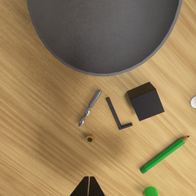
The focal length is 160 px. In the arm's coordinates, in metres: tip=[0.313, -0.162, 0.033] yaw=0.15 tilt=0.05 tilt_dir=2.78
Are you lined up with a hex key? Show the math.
Hex key: at (116, 116)
Where the gripper would land: (97, 115)
Gap right in the picture ≈ 0.028 m
Gap up in the picture ≈ 0.002 m
Picture right, in the arm's axes = (cos(yaw), sin(yaw)) = (cos(0.15), sin(0.15)) = (0.989, 0.149)
Picture up, in the arm's axes = (-sin(yaw), cos(yaw)) = (-0.149, 0.989)
Move = gap right × picture right + gap up × picture up = 0.028 × (0.989, 0.149) + 0.002 × (-0.149, 0.989) = (0.027, 0.006) m
New position = tip + move = (0.313, -0.162) + (0.027, 0.006) = (0.340, -0.156) m
Distance to move = √(0.027² + 0.006²) = 0.028 m
Lined up (within 0.02 m)? 0.028 ≥ 0.02, so no
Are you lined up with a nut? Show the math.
Nut: at (88, 140)
Where the gripper would land: (97, 115)
Gap right in the picture ≈ -0.015 m
Gap up in the picture ≈ -0.042 m
Picture right, in the arm's axes = (cos(yaw), sin(yaw)) = (cos(0.15), sin(0.15)) = (0.989, 0.149)
Picture up, in the arm's axes = (-sin(yaw), cos(yaw)) = (-0.149, 0.989)
Move = gap right × picture right + gap up × picture up = -0.015 × (0.989, 0.149) + (-0.042) × (-0.149, 0.989) = (-0.009, -0.044) m
New position = tip + move = (0.313, -0.162) + (-0.009, -0.044) = (0.304, -0.206) m
Distance to move = √((-0.009)² + (-0.044)²) = 0.045 m
Lined up (within 0.02 m)? 0.045 ≥ 0.02, so no
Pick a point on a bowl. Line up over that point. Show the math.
Bowl: at (103, 32)
Where the gripper would land: (97, 115)
Gap right in the picture ≈ 0.009 m
Gap up in the picture ≈ 0.119 m
Picture right, in the arm's axes = (cos(yaw), sin(yaw)) = (cos(0.15), sin(0.15)) = (0.989, 0.149)
Picture up, in the arm's axes = (-sin(yaw), cos(yaw)) = (-0.149, 0.989)
Move = gap right × picture right + gap up × picture up = 0.009 × (0.989, 0.149) + 0.119 × (-0.149, 0.989) = (-0.009, 0.119) m
New position = tip + move = (0.313, -0.162) + (-0.009, 0.119) = (0.304, -0.043) m
Distance to move = √((-0.009)² + 0.119²) = 0.119 m
Lined up to begin with (within 0.02 m)? 0.119 ≥ 0.02, so no
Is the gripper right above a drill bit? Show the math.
Drill bit: at (90, 106)
Where the gripper would land: (97, 115)
Gap right in the picture ≈ -0.010 m
Gap up in the picture ≈ 0.019 m
Picture right, in the arm's axes = (cos(yaw), sin(yaw)) = (cos(0.15), sin(0.15)) = (0.989, 0.149)
Picture up, in the arm's axes = (-sin(yaw), cos(yaw)) = (-0.149, 0.989)
Move = gap right × picture right + gap up × picture up = -0.010 × (0.989, 0.149) + 0.019 × (-0.149, 0.989) = (-0.013, 0.017) m
New position = tip + move = (0.313, -0.162) + (-0.013, 0.017) = (0.300, -0.145) m
Distance to move = √((-0.013)² + 0.017²) = 0.021 m
Lined up (within 0.02 m)? 0.021 ≥ 0.02, so no
